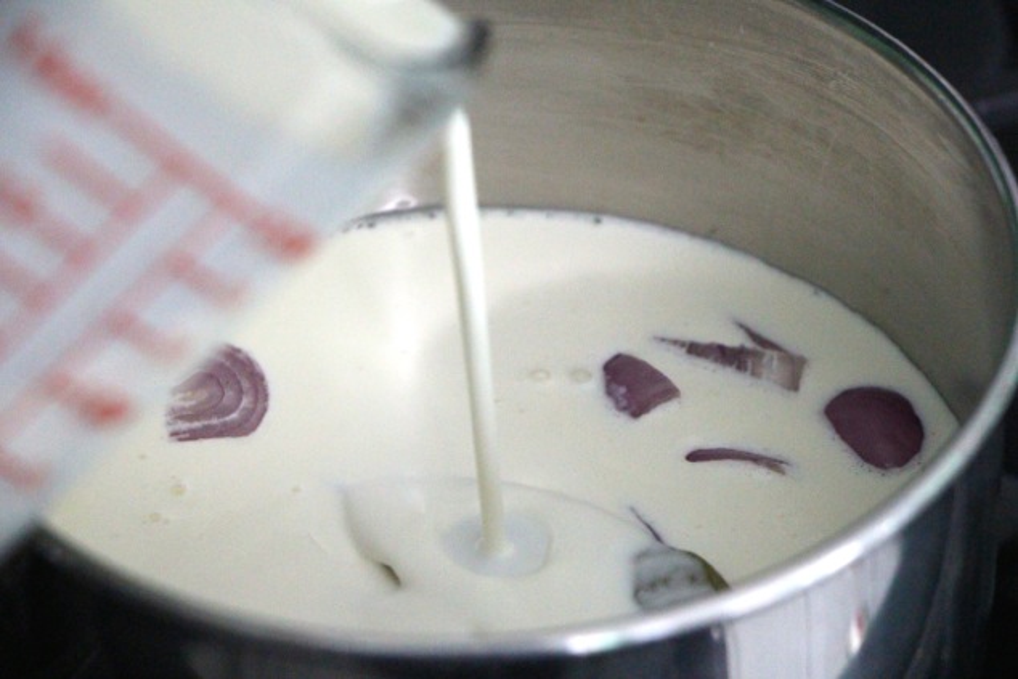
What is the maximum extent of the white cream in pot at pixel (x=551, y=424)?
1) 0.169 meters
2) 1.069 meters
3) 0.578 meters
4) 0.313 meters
1)
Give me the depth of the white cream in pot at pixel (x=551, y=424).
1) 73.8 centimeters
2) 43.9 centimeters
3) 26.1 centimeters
2)
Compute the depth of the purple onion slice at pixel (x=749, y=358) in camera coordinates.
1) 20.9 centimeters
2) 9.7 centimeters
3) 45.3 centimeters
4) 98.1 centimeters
3)
